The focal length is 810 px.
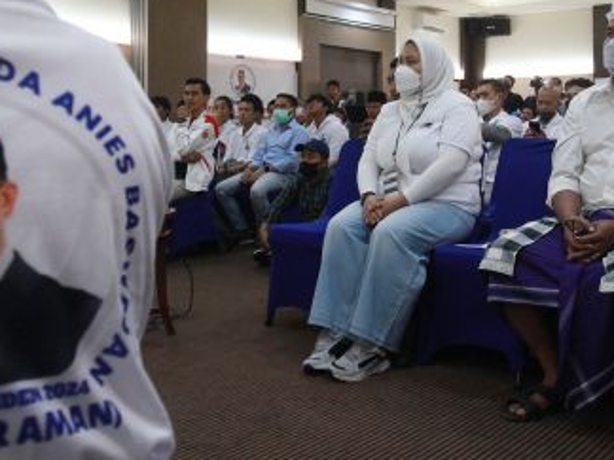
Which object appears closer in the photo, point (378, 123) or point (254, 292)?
point (378, 123)

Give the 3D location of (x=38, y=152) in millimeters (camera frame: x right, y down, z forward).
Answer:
(-187, -54, 572)

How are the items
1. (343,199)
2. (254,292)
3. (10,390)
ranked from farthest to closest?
(254,292), (343,199), (10,390)

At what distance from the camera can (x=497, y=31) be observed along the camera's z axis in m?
12.9

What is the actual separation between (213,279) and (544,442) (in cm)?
278

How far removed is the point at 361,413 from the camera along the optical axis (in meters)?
2.39

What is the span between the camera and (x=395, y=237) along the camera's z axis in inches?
108

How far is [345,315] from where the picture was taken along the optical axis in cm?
288

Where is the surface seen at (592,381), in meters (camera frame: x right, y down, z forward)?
(0.78, 0.41, 2.17)

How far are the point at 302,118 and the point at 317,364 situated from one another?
4.69 metres

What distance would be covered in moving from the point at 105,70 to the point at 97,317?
0.19 metres

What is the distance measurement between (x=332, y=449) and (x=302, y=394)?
18.8 inches

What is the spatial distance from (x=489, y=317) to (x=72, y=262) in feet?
7.54

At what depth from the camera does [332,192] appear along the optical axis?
3.48 meters

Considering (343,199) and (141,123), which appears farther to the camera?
(343,199)

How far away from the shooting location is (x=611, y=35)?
8.33 ft

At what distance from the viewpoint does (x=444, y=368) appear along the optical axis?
112 inches

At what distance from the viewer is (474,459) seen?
6.68 feet

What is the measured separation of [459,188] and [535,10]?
1045 centimetres

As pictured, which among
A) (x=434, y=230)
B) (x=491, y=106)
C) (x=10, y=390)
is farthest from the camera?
(x=491, y=106)

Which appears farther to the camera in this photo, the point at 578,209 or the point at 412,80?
the point at 412,80

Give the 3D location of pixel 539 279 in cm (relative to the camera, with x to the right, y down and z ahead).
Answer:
(68, 14, 234)

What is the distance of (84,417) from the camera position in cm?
59
